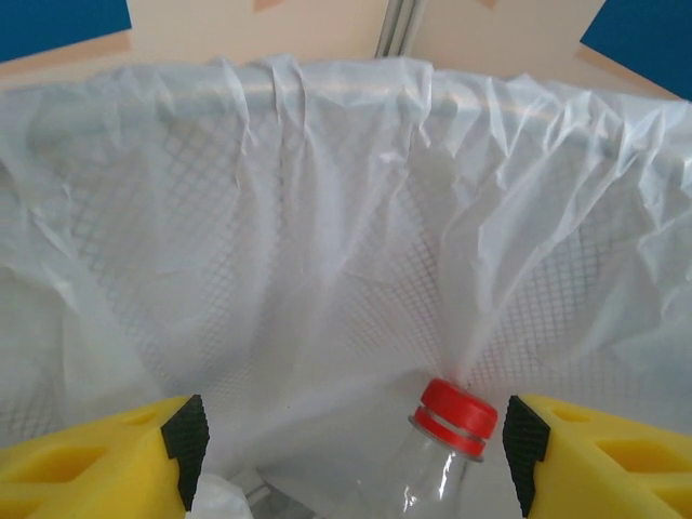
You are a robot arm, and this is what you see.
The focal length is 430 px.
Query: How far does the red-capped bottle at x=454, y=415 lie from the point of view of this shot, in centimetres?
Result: The distance from the camera to the red-capped bottle at x=454, y=415 is 16.3 cm.
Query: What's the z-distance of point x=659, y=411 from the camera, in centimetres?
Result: Point x=659, y=411 sits 12.3 cm from the camera.
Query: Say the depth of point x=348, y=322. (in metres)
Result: The range from the camera to point x=348, y=322 is 0.142 m.
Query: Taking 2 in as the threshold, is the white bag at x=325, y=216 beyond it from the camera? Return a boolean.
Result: True
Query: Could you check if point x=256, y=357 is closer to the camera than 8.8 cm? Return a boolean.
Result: False
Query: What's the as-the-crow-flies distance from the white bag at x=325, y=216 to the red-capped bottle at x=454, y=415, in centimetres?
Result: The real-world distance between the white bag at x=325, y=216 and the red-capped bottle at x=454, y=415 is approximately 10.5 cm.
